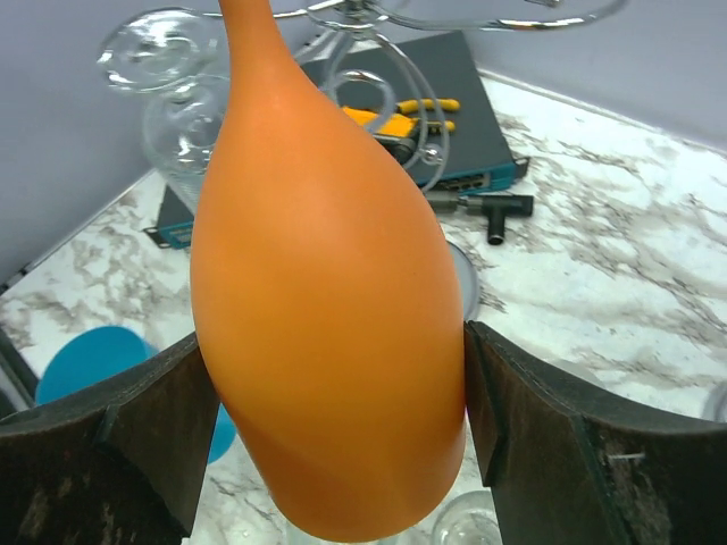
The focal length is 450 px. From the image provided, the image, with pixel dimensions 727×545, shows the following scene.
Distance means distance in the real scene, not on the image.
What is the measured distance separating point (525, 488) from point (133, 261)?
0.606 m

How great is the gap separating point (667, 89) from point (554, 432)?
622 mm

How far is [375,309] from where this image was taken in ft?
0.303

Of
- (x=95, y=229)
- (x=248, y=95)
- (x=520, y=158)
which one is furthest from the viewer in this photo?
(x=95, y=229)

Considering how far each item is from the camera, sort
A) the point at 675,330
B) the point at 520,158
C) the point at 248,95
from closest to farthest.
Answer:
the point at 248,95 → the point at 675,330 → the point at 520,158

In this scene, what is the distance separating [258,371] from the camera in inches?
3.78

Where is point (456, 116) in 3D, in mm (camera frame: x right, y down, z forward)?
(114, -204, 567)

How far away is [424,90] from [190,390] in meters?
0.569

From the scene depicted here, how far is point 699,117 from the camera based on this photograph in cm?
53.7

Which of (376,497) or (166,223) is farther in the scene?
(166,223)

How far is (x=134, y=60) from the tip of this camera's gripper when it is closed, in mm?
160

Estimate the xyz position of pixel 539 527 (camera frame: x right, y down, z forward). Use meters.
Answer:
(0.035, 0.051, 0.088)

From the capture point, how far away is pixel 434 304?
0.335 ft

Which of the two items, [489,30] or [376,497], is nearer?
[376,497]

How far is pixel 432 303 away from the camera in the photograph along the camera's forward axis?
3.99 inches

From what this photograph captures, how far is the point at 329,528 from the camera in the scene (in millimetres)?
124

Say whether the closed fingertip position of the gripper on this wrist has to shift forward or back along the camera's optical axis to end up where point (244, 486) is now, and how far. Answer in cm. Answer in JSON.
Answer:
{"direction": "forward", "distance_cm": 26.7}

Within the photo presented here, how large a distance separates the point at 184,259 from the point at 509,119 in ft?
1.570

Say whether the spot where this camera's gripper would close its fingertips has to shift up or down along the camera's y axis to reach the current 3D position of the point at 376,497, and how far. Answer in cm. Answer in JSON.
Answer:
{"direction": "down", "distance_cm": 3.9}

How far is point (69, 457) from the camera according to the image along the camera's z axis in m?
0.069

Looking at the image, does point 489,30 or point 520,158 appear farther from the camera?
point 489,30

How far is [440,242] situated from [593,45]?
599 millimetres

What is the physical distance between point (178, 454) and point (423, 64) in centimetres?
64.5

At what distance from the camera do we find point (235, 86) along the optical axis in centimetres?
8.9

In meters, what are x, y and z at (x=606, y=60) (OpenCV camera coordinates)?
(0.305, -0.275, 0.562)

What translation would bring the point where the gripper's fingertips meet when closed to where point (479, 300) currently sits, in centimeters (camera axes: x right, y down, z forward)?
(12.7, 0.7, 32.8)

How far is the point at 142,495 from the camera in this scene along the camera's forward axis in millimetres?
91
